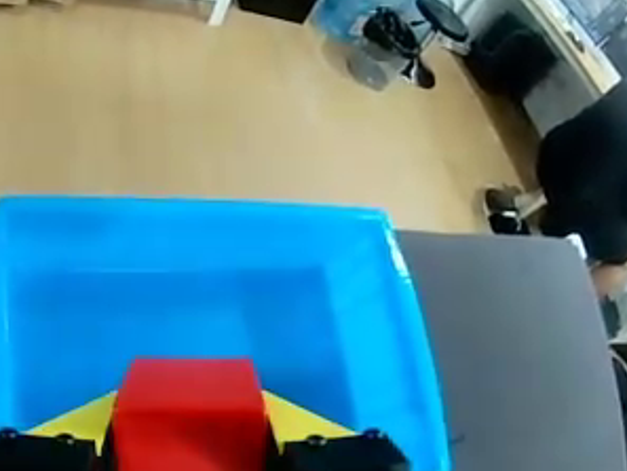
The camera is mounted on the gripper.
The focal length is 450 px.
Q1. Estimate, in the real 3D scene, the distance from the red cube at <186, 438> to the surface at <188, 290>. (Unit: metres) Reply in plain English.
A1. Between the red cube at <186, 438> and the surface at <188, 290>, the distance is 0.171 meters.

Q2. Estimate, in the real 3D scene, the distance from the surface at <372, 201> to the surface at <163, 218>. (Unit: metres) Reply in plain English.
A2. Between the surface at <372, 201> and the surface at <163, 218>, the distance is 1.335 meters.

Q3. Estimate, in the real 3D scene, the distance from the surface at <370, 406> to the surface at <129, 148>. (Unit: metres) Reply in plain English.
A3. Between the surface at <370, 406> and the surface at <129, 148>, the distance is 1.060 meters.

Q4. Estimate, in the real 3D scene, the distance from the surface at <311, 144> to the surface at <435, 203>. (Unit: metres) Reply in plain English.
A4. Between the surface at <311, 144> and the surface at <435, 203>, the distance is 0.566 meters.

Q5. Judging by depth only, is the surface at <129, 148> nearer to the viewer than the red cube at <186, 438>?
A5. Nope

